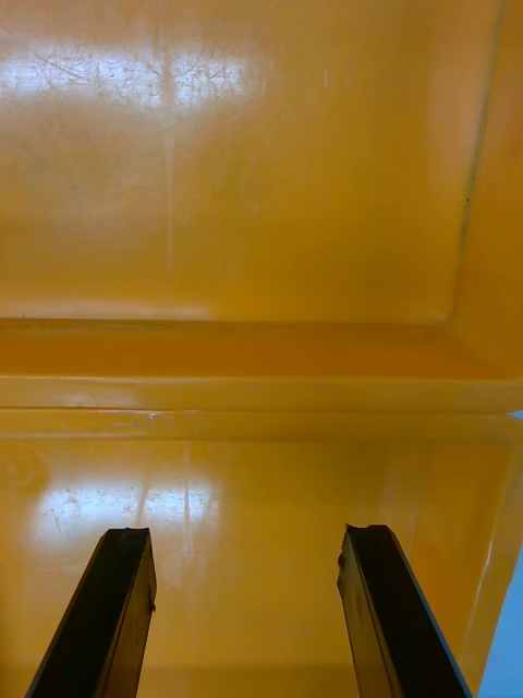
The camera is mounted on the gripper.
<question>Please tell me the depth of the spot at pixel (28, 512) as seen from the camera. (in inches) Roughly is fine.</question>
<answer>About 11 inches.</answer>
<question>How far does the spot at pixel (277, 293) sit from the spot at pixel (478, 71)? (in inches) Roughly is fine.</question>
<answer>About 6 inches.</answer>
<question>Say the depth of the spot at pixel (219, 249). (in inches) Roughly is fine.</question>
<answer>About 9 inches.</answer>
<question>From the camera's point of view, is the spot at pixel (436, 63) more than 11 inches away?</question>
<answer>No.</answer>
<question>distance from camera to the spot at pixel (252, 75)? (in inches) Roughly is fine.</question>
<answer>About 8 inches.</answer>
